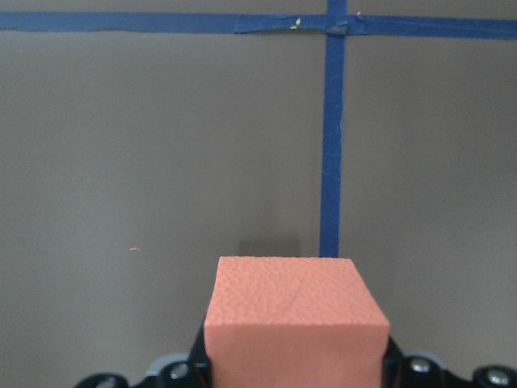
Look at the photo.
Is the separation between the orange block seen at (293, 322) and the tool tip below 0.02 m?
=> No.
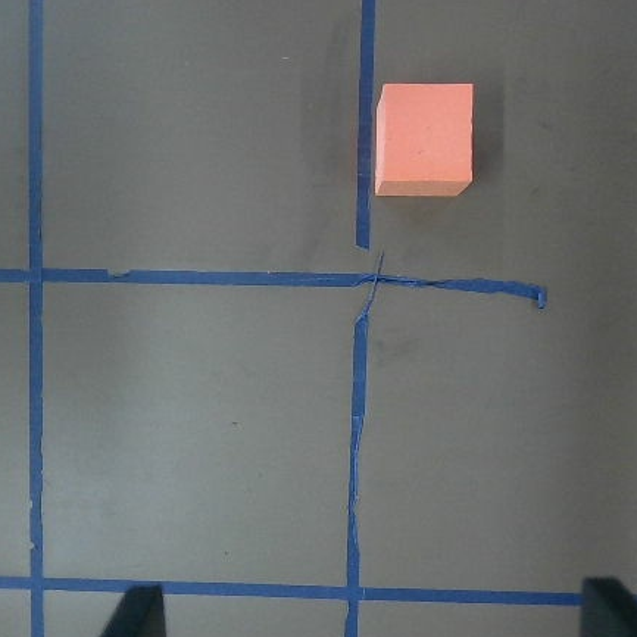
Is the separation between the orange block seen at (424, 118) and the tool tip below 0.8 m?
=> Yes.
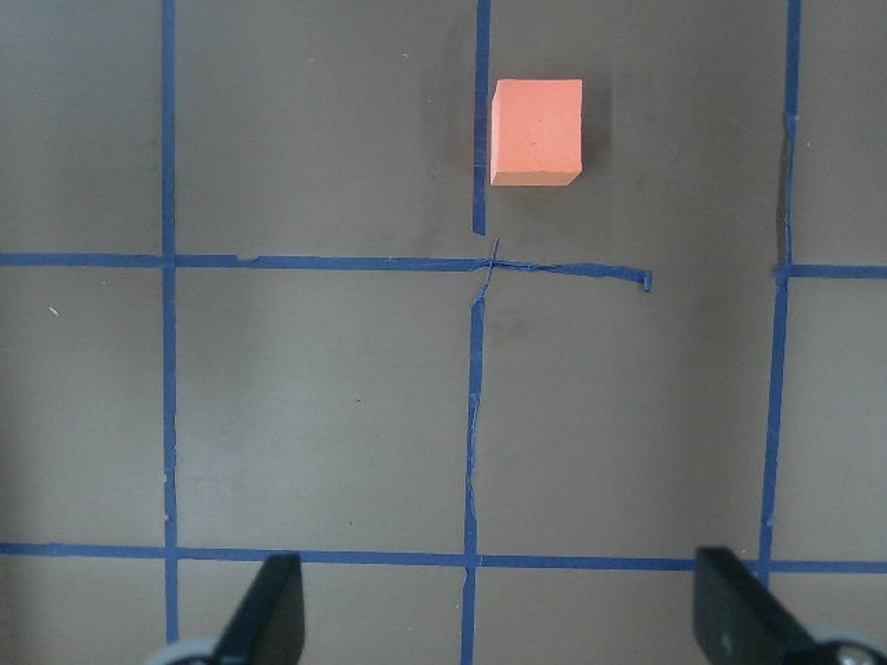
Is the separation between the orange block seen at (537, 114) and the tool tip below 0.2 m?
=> No.
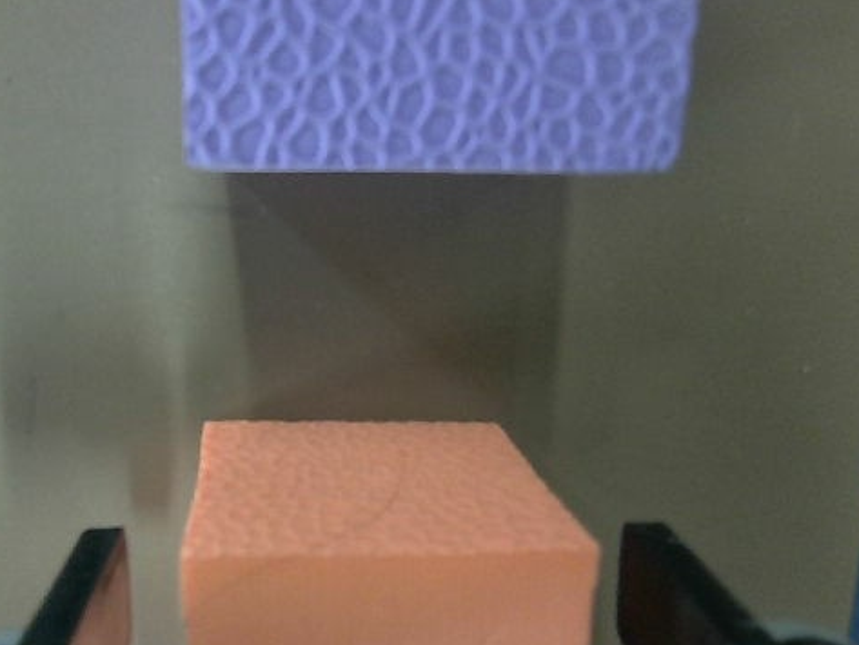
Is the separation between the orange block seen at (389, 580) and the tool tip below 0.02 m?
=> No.
